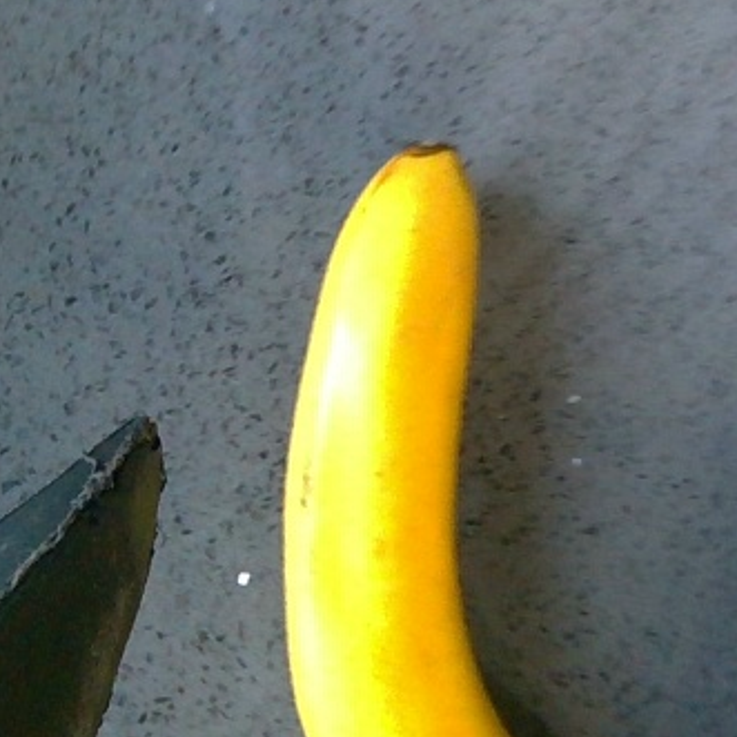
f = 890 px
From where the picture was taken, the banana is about 0.177 m away.
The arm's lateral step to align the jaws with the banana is 0.021 m to the left.
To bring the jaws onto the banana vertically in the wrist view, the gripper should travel 0.096 m down.
